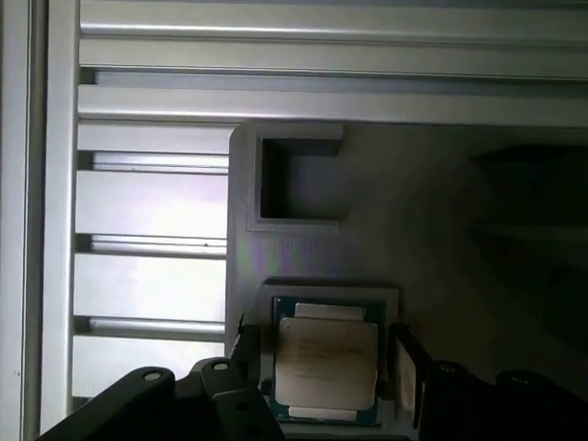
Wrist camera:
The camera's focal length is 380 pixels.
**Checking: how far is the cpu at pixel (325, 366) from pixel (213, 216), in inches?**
roughly 3 in

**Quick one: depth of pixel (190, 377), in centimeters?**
roughly 11 cm

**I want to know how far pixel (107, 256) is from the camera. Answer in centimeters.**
roughly 18 cm

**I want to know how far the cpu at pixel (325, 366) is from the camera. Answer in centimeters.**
roughly 16 cm

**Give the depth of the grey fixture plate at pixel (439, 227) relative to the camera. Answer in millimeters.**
roughly 167 mm

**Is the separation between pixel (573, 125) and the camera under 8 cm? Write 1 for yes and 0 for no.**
0

